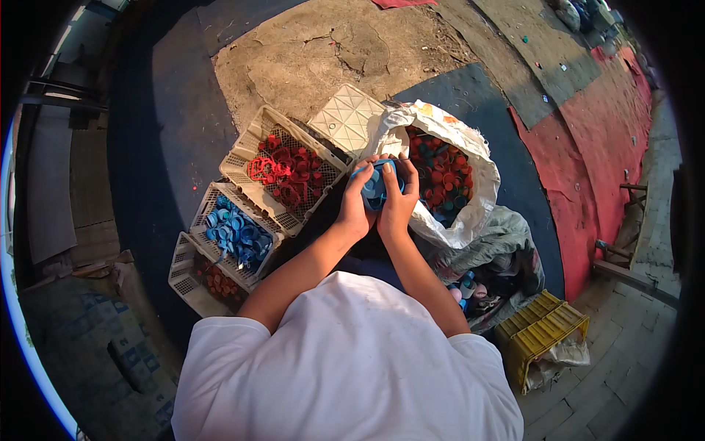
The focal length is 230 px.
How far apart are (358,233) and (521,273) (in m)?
0.75

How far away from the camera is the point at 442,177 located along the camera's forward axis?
65.3 centimetres

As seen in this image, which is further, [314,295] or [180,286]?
[180,286]

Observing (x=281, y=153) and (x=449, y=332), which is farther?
(x=281, y=153)

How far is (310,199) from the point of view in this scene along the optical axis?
1.00 m

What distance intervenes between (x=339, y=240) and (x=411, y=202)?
0.14 m

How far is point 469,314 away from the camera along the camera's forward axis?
32.33 inches

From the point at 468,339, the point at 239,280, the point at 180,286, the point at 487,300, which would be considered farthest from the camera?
the point at 180,286

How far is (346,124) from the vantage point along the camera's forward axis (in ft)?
3.57

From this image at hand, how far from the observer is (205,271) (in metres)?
1.03

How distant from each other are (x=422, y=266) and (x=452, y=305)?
9.9 cm

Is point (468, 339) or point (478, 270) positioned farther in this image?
point (478, 270)

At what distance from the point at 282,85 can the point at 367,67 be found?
2.070ft

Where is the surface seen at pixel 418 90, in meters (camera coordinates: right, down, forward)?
(0.510, -0.906, 1.311)

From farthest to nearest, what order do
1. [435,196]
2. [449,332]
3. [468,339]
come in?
1. [435,196]
2. [449,332]
3. [468,339]

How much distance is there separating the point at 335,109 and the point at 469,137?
0.77 m

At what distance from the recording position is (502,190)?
4.476 ft

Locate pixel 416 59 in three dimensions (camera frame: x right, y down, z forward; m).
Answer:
(0.532, -1.215, 1.298)

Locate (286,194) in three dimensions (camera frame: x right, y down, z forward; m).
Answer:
(-0.264, -0.124, 0.994)

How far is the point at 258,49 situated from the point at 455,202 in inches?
72.90

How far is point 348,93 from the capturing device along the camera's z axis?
1059mm

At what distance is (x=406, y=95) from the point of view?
1339 millimetres

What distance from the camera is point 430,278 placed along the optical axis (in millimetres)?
383
